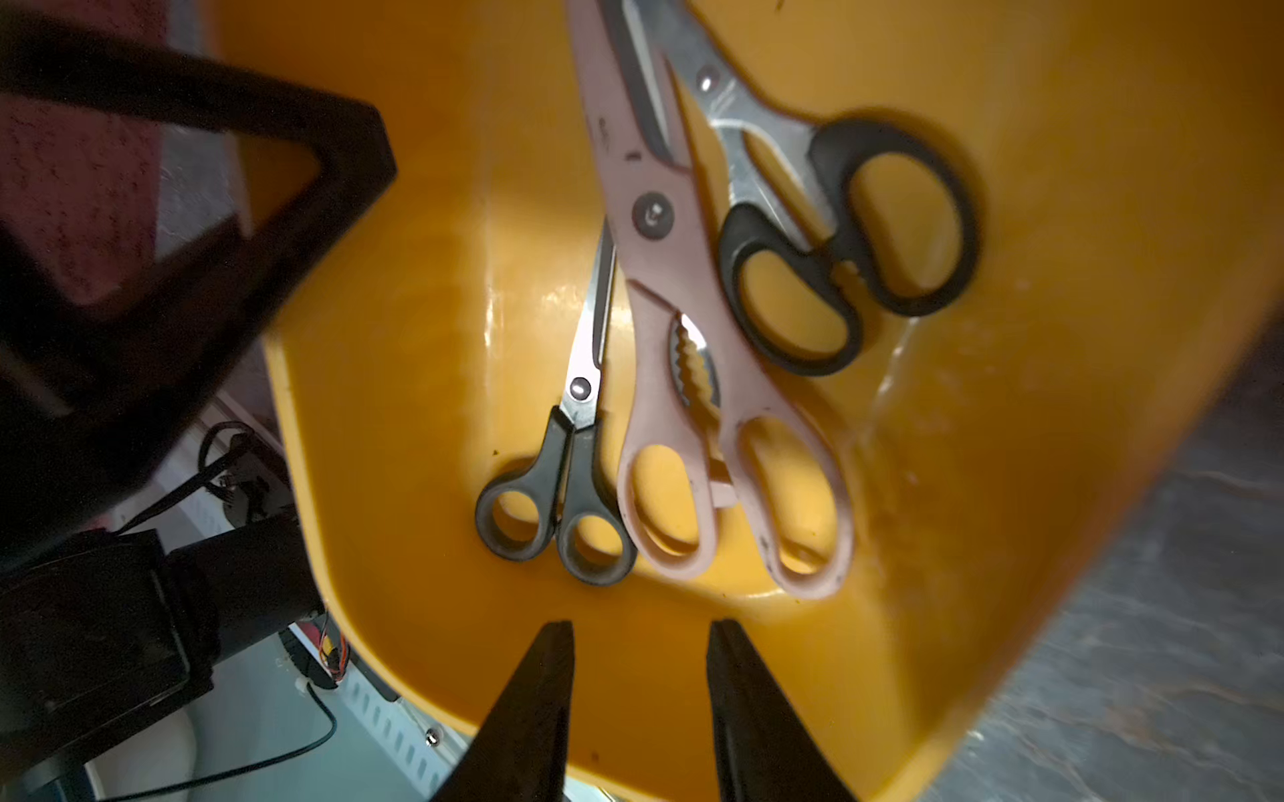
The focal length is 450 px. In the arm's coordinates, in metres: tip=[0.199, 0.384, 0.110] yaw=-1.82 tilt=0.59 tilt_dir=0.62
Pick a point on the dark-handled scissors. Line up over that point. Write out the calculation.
Dark-handled scissors: pixel (822, 154)
Spot straight below the gripper: (733, 527)
Gap right in the image ~ 0.027 m
Gap up in the image ~ 0.107 m
Image right, in the arm's axes = (cos(yaw), sin(yaw)) = (cos(-1.82), sin(-1.82)) = (-0.247, -0.969)
Image up, in the arm's axes = (-sin(yaw), cos(yaw)) = (0.969, -0.247)
Move = gap right * image right + gap up * image up = 0.027 * (-0.247, -0.969) + 0.107 * (0.969, -0.247) = (0.097, -0.053) m
New position = tip + move = (0.199, 0.384) + (0.097, -0.053) = (0.296, 0.331) m
Length of the move = sqrt(0.097**2 + (-0.053)**2) = 0.111 m
Lined up before the move (within 0.02 m)? 0.111 >= 0.02, so no
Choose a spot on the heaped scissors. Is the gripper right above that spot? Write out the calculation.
Heaped scissors: pixel (564, 466)
Spot straight below the gripper: (733, 527)
Gap right in the image ~ -0.060 m
Gap up in the image ~ 0.019 m
Image right, in the arm's axes = (cos(yaw), sin(yaw)) = (cos(-1.82), sin(-1.82)) = (-0.247, -0.969)
Image up, in the arm's axes = (-sin(yaw), cos(yaw)) = (0.969, -0.247)
Move = gap right * image right + gap up * image up = -0.060 * (-0.247, -0.969) + 0.019 * (0.969, -0.247) = (0.033, 0.053) m
New position = tip + move = (0.199, 0.384) + (0.033, 0.053) = (0.232, 0.437) m
Length of the move = sqrt(0.033**2 + 0.053**2) = 0.062 m
Lined up (within 0.02 m)? 0.062 >= 0.02, so no
